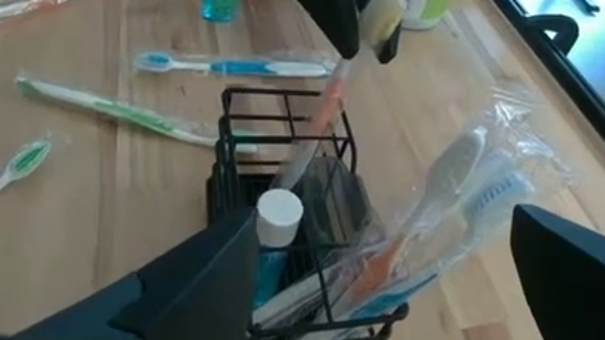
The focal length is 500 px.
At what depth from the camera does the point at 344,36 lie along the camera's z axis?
23.7 centimetres

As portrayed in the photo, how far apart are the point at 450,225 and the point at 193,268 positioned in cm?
14.3

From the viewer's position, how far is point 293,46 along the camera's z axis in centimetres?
51.0

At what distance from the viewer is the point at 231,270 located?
89 mm

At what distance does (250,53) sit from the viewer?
1.596ft

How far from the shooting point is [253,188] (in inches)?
14.58

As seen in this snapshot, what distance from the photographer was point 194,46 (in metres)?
0.476

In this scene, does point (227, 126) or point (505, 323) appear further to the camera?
point (505, 323)

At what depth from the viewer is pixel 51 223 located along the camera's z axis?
33.3cm

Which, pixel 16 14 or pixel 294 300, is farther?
pixel 16 14

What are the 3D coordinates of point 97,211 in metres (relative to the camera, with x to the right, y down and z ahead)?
(-0.135, 0.027, 0.346)

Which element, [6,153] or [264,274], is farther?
[6,153]

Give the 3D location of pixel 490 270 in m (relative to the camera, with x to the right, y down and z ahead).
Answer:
(0.146, 0.078, 0.382)

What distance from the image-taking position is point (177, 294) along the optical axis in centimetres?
7.0

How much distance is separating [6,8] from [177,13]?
0.473ft

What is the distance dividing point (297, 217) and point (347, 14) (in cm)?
10.2

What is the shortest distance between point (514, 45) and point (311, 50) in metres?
0.290

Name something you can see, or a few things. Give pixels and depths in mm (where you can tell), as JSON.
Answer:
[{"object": "wrapped toothbrush", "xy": [381, 16], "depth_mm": 238}, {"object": "small black wire caddy", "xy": [242, 196]}]
